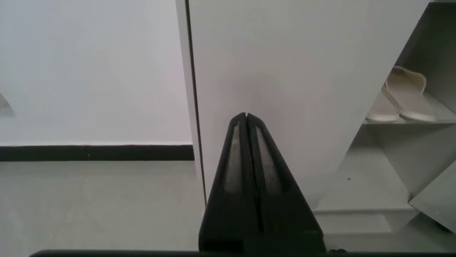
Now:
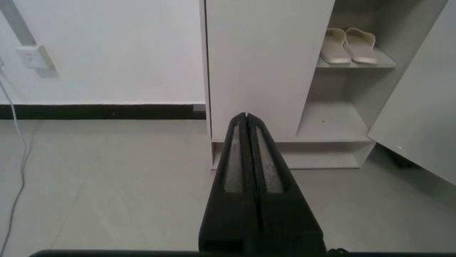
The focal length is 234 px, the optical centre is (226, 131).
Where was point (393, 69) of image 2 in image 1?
[453, 124]
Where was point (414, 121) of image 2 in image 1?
out of view
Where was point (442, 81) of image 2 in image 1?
out of view
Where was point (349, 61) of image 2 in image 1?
[397, 117]
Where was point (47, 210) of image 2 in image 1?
out of view
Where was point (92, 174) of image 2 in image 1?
[54, 243]
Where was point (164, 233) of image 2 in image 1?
out of view
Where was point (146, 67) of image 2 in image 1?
[124, 105]
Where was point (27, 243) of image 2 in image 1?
out of view
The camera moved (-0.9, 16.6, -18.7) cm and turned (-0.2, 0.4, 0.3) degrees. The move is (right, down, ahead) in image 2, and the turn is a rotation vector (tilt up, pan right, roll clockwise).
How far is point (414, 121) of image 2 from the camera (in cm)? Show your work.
Match in image 1: out of view, so can't triangulate
Depth ≈ 65.4 cm
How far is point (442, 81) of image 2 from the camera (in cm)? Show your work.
Match in image 1: out of view, so can't triangulate
Depth ≈ 57.0 cm
